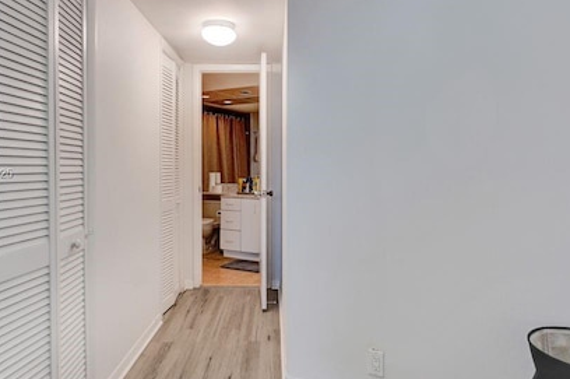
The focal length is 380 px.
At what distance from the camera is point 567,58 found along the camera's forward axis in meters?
1.46

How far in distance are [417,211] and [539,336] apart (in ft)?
2.12

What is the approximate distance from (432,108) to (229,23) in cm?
162

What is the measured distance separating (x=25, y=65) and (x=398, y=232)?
1.66m

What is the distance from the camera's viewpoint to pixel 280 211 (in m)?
3.85

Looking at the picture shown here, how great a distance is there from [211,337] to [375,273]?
1.47 m

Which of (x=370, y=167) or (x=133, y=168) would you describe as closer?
(x=370, y=167)

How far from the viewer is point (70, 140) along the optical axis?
5.51ft

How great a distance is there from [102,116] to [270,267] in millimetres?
2363

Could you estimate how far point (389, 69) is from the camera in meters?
1.79

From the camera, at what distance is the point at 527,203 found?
1.55 meters

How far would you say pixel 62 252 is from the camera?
1.58 meters

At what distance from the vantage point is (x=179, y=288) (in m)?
3.71

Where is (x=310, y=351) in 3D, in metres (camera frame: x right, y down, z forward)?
(0.14, 0.86, 2.06)

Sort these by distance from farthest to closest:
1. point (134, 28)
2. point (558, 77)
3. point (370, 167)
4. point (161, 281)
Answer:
point (161, 281) > point (134, 28) > point (370, 167) > point (558, 77)

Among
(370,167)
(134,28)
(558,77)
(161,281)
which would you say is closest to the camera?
(558,77)

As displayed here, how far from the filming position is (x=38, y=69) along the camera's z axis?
1.41 meters

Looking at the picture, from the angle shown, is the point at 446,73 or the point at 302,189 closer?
the point at 446,73

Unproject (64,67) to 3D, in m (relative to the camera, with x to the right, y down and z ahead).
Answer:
(-0.94, -0.52, 1.61)

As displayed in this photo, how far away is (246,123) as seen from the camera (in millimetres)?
6746

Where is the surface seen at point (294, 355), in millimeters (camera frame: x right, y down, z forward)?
(50, 898, 2106)

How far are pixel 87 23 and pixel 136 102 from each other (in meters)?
0.68

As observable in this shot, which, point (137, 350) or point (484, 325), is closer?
point (484, 325)
